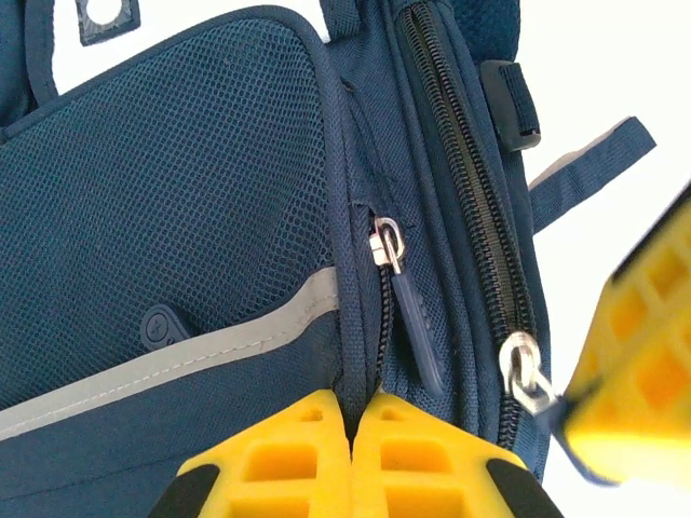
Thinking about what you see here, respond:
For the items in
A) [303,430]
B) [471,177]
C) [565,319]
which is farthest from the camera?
[565,319]

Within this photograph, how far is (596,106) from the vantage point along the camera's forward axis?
10.77 inches

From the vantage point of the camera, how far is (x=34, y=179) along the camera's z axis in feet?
0.460

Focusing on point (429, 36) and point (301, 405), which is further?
point (429, 36)

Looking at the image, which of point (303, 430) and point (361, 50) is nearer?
point (303, 430)

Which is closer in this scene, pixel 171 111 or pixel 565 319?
pixel 171 111

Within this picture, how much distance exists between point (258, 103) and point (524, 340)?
0.291 feet

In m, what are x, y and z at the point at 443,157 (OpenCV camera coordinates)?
(0.025, -0.025, 0.108)

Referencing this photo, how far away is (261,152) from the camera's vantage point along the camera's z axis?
0.110m

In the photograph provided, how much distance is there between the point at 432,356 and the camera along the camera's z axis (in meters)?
0.093

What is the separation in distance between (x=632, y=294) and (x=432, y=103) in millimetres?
69

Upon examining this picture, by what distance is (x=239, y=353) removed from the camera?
0.105m

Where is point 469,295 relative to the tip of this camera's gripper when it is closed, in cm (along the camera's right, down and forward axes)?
(2.8, -2.5, 0.9)

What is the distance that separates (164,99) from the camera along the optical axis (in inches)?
4.79

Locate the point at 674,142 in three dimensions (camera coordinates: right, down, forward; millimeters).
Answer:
(213, -74, 273)

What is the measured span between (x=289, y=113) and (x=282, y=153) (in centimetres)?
1.0

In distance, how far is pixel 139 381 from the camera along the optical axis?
11.4 centimetres

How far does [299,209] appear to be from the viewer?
99mm

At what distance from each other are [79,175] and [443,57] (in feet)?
0.378

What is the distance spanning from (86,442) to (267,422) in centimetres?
8.3

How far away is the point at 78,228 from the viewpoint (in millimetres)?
131

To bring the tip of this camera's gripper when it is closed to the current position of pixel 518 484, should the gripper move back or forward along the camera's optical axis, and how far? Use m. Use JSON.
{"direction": "back", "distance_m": 0.035}

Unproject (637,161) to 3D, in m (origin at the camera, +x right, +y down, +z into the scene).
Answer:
(0.188, -0.061, 0.271)

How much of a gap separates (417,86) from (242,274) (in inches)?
2.73

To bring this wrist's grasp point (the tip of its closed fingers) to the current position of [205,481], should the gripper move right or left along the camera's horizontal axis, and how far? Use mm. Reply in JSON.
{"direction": "left", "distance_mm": 22}

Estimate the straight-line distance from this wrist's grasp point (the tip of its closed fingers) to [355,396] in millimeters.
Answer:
12

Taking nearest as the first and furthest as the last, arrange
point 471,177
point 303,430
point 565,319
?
point 303,430
point 471,177
point 565,319
